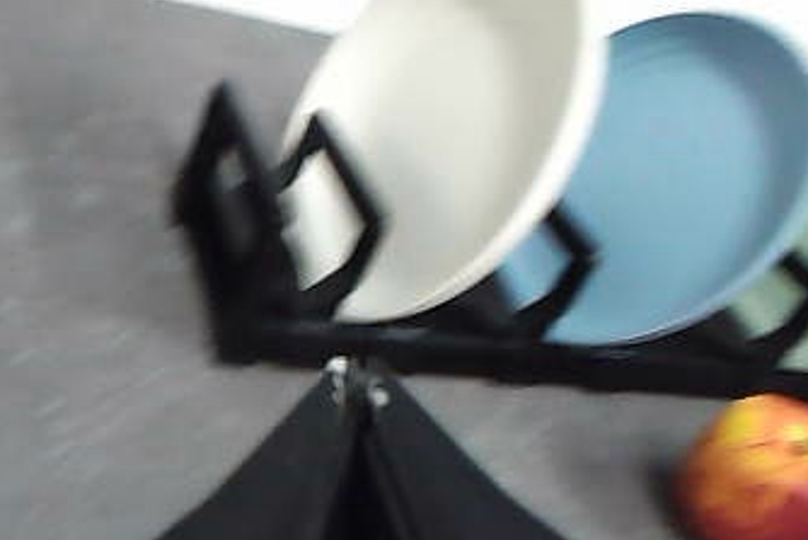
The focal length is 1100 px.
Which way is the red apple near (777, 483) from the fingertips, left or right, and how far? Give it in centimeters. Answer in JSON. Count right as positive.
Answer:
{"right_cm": 17.0}
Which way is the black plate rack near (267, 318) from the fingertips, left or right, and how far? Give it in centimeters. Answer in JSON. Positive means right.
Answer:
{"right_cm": -3.9}
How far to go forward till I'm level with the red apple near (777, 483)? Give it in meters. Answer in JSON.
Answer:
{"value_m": 0.271}
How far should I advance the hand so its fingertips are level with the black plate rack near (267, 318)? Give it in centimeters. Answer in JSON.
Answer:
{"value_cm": 31.6}
